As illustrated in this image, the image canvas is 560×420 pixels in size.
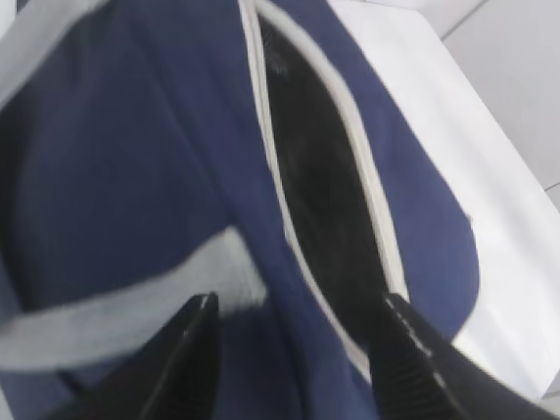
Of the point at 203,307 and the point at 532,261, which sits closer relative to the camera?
the point at 203,307

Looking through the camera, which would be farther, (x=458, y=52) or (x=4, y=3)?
(x=458, y=52)

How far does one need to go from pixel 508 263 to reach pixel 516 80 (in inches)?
15.37

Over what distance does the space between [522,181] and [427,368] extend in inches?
31.92

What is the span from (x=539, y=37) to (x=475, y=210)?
0.37m

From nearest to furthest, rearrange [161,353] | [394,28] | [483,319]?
[161,353]
[483,319]
[394,28]

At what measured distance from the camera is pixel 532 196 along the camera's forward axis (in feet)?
2.59

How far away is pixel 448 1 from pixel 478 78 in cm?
15.0

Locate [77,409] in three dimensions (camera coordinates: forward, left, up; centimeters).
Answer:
(7.1, 2.9, -2.9)

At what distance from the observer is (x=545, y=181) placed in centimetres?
87.0

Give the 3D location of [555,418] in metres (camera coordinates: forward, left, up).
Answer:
(0.069, -0.039, -0.030)

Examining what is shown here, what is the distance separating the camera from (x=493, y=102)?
34.97 inches

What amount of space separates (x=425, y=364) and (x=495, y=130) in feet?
2.78

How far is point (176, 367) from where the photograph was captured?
0.08 metres

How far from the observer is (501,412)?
70 millimetres

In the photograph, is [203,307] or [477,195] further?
[477,195]

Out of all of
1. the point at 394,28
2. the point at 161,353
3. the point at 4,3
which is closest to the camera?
the point at 161,353

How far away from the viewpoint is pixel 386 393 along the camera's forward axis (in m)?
0.11

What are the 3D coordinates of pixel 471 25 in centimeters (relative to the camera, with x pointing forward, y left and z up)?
(88.4, -35.3, 34.0)

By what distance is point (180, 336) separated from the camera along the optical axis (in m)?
0.09

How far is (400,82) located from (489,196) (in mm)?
212

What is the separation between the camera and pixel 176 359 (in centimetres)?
8.6

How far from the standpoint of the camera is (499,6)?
2.773 feet
